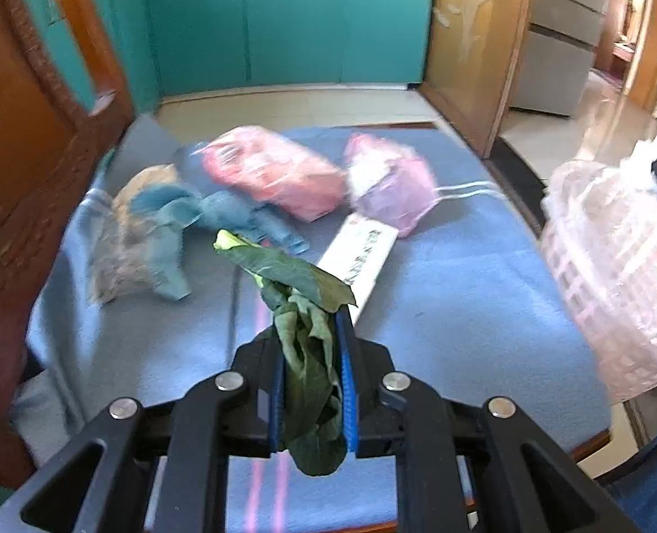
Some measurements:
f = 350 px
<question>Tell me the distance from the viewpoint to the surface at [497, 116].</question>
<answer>~103.9 cm</answer>
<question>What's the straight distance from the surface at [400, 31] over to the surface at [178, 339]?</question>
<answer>~162.8 cm</answer>
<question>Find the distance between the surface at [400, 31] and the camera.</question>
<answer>~130.1 cm</answer>
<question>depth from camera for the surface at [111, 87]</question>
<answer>~27.9 cm</answer>
